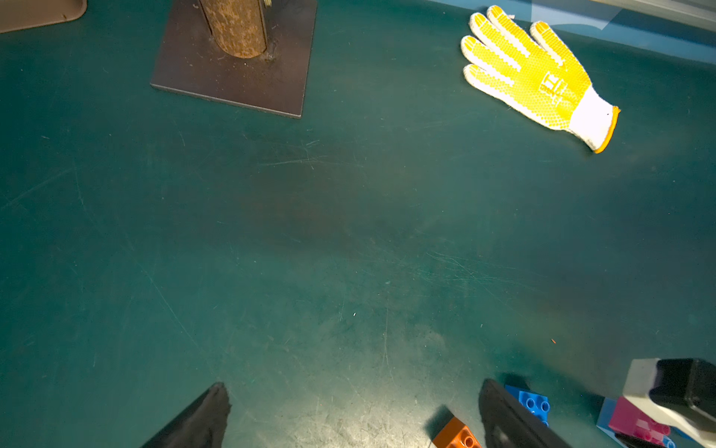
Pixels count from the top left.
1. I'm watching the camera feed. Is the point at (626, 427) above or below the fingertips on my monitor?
The point at (626, 427) appears below the fingertips in the photo.
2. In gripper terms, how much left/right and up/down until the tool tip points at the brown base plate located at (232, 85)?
Jog 126 millimetres left and 101 millimetres up.
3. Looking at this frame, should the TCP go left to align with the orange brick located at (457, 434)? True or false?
False.
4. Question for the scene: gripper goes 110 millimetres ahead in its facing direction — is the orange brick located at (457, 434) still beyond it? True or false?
False.
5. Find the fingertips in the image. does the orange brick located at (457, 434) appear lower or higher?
The orange brick located at (457, 434) is lower in the image.
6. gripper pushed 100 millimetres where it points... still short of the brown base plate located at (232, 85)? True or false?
True.
